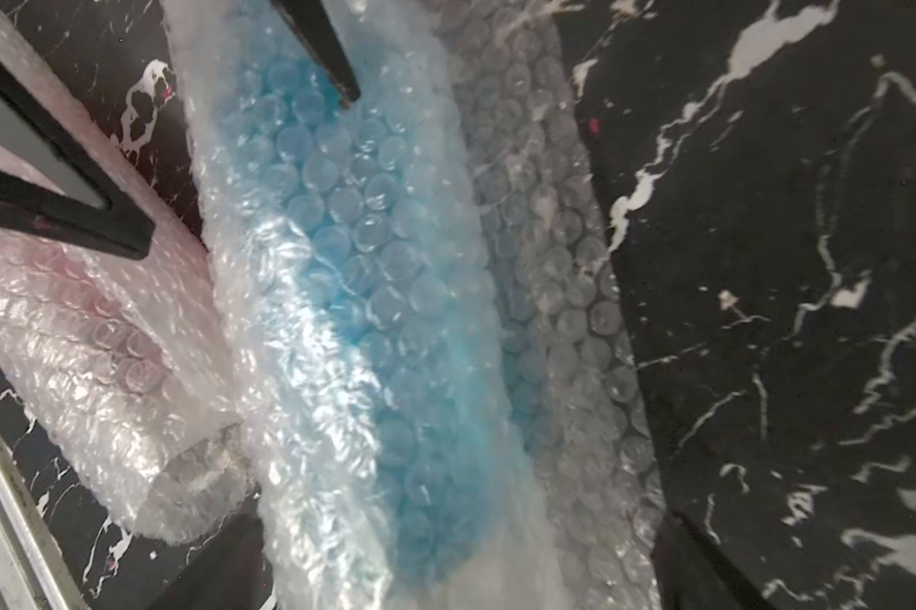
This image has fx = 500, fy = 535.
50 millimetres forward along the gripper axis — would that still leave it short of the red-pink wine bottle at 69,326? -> Yes.
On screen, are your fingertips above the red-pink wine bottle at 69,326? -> No.
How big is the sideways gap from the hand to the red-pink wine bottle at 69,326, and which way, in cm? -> Left: 12.4 centimetres.
